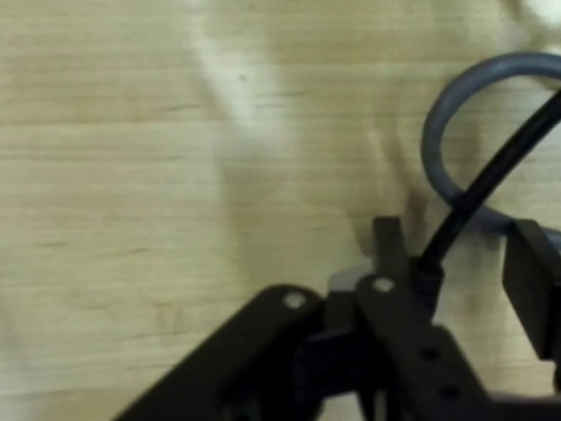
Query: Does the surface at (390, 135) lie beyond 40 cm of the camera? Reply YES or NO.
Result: NO
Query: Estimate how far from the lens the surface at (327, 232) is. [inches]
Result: 6.9 in
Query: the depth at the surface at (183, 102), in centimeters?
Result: 16.6 cm
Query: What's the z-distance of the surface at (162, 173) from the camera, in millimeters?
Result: 172 mm
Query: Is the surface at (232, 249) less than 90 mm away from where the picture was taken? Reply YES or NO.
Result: NO
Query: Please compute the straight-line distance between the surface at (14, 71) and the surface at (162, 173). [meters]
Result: 0.046 m
